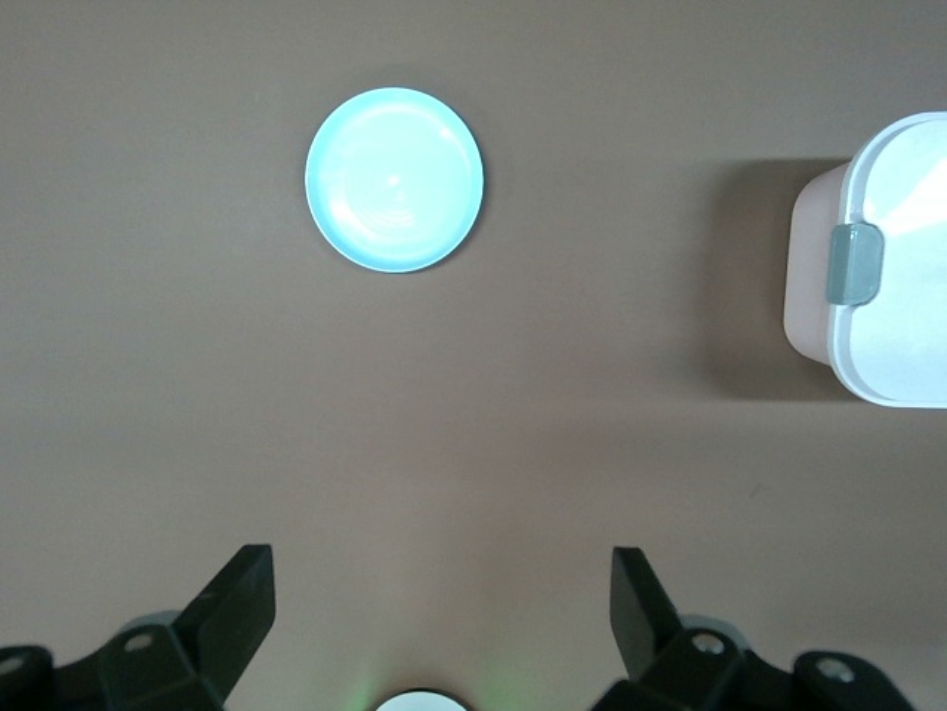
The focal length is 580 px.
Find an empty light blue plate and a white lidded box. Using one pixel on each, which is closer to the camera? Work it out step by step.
Empty light blue plate: at (394, 179), depth ≈ 60.5 cm
White lidded box: at (888, 328), depth ≈ 46.8 cm
Compare the depths: 46.8 < 60.5
Closer to the camera: white lidded box
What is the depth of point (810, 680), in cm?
9.4
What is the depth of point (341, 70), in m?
0.594
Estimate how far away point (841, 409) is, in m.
0.637
